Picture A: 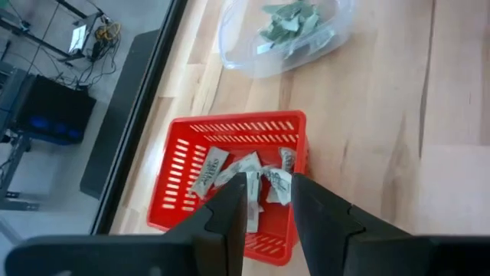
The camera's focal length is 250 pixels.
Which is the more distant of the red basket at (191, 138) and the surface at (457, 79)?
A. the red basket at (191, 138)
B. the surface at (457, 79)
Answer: A
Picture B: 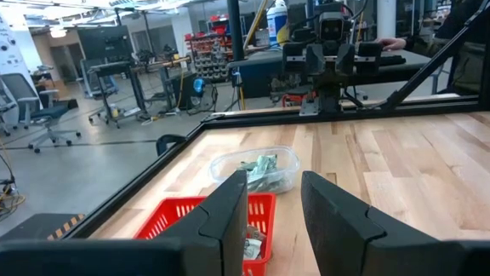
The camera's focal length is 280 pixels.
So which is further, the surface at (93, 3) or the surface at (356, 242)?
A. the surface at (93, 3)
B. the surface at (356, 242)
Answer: A
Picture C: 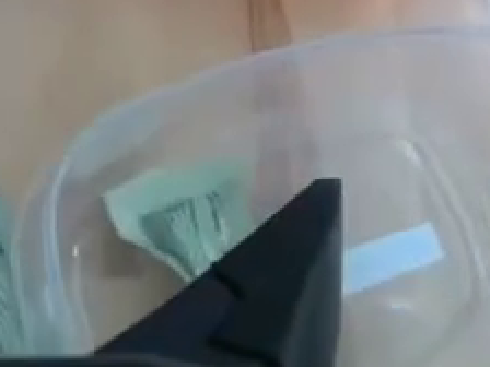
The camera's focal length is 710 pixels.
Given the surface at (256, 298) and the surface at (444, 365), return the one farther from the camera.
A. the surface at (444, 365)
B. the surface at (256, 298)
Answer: A
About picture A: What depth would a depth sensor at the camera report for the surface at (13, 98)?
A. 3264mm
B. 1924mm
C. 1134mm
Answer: B
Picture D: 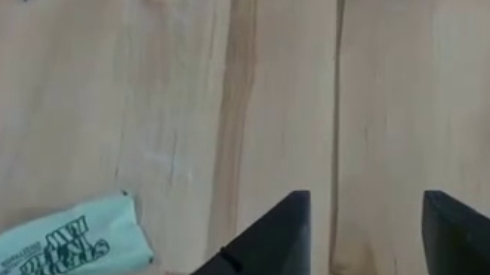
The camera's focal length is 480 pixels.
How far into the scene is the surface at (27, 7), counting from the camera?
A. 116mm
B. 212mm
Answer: B
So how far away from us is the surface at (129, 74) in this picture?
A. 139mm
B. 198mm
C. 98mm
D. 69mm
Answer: B
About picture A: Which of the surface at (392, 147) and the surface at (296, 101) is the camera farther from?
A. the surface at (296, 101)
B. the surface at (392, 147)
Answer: A
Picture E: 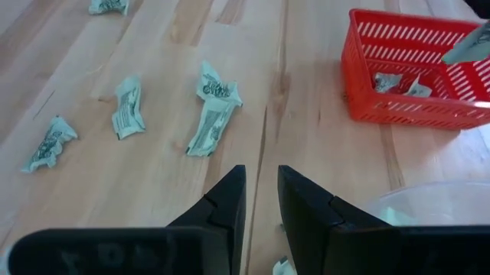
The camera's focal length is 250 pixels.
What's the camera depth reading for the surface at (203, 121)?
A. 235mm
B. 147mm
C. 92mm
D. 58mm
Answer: A
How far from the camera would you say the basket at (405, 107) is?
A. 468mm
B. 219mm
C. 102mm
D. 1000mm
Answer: B
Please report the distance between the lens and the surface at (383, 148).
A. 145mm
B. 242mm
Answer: B
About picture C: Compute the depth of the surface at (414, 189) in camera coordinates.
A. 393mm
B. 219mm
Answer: B
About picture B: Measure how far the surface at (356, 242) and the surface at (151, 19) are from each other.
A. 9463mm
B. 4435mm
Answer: B
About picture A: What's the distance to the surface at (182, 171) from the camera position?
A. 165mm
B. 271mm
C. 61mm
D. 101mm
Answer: B
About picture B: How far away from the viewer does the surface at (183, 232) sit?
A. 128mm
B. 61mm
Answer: B
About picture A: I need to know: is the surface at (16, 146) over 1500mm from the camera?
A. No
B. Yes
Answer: B
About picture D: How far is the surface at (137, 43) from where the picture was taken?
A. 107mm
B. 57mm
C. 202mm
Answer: C
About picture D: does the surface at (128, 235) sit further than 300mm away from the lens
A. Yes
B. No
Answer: B
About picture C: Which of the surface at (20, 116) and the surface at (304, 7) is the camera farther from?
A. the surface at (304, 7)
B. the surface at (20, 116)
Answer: A
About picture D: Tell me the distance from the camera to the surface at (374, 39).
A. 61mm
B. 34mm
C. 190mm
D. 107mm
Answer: C
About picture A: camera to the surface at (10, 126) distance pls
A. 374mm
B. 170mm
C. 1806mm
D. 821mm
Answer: C
